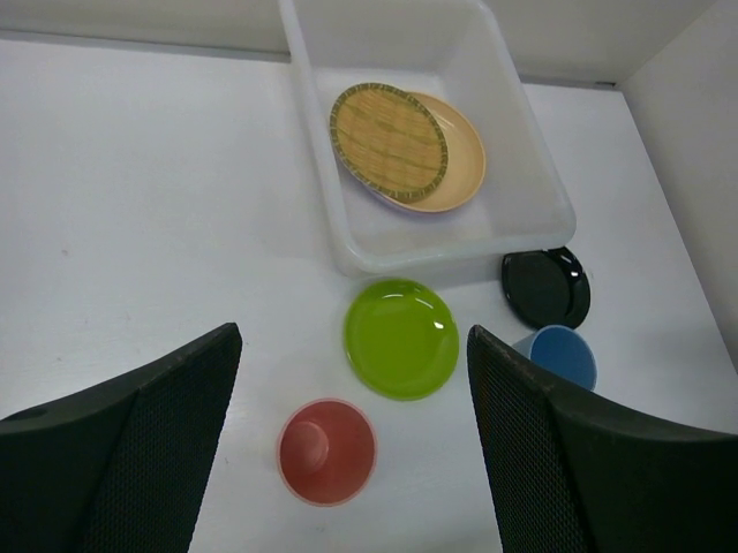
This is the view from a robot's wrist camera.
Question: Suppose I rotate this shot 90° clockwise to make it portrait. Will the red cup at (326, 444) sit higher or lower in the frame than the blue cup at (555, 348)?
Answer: Higher.

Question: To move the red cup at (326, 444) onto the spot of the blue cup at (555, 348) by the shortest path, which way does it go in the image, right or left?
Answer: Right.

